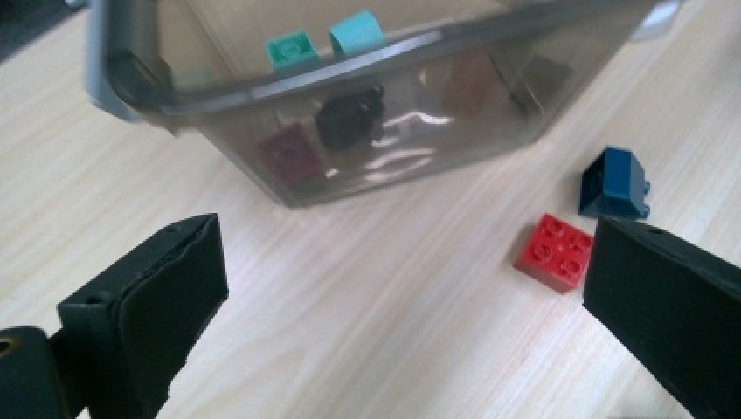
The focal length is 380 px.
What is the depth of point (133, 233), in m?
0.250
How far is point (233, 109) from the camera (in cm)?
12.3
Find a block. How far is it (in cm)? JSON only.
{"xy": [554, 257], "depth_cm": 20.4}
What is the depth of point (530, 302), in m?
0.214
